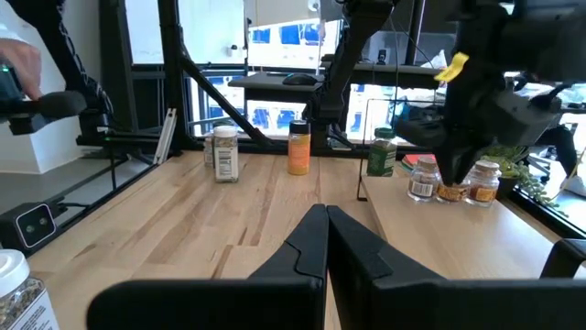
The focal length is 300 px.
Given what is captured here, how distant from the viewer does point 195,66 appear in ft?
2.314

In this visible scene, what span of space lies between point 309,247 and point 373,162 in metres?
0.568

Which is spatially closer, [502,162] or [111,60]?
[502,162]

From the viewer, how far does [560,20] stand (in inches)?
9.54

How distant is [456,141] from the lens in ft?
1.133

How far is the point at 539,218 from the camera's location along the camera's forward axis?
0.492 metres

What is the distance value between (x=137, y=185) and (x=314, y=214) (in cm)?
56.7

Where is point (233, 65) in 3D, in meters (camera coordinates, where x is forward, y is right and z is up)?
(3.021, -0.672, 1.024)

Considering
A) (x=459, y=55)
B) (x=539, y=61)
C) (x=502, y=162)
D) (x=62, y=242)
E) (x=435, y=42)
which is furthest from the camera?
(x=435, y=42)

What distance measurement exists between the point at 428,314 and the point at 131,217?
1.652 feet

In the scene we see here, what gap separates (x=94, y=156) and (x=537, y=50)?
3.411 meters

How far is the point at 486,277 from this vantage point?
29.9 centimetres

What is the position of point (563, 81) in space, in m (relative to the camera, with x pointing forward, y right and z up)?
(0.252, 0.226, 0.073)

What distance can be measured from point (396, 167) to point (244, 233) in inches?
16.69

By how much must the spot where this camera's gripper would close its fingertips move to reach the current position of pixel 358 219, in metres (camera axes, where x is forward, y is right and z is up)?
(0.365, 0.084, -0.067)

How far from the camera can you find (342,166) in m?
0.702

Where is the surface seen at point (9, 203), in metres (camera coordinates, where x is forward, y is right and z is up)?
(1.961, -1.930, -0.246)

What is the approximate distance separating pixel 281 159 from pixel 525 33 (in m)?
0.536

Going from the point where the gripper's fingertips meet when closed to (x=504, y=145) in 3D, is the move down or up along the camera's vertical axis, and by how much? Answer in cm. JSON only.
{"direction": "up", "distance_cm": 4.1}

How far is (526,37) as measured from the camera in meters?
0.267

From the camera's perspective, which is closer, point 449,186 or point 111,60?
point 449,186

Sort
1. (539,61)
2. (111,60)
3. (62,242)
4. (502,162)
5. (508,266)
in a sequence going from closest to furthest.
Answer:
1. (539,61)
2. (508,266)
3. (62,242)
4. (502,162)
5. (111,60)

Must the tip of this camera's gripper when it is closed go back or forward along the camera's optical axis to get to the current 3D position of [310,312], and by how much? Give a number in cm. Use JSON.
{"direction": "back", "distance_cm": 7.4}

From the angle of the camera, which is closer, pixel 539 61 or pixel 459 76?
pixel 539 61

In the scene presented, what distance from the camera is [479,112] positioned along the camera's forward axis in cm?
33.2

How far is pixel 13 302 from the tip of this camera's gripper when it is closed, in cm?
22.2

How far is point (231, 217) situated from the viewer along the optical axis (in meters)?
0.468
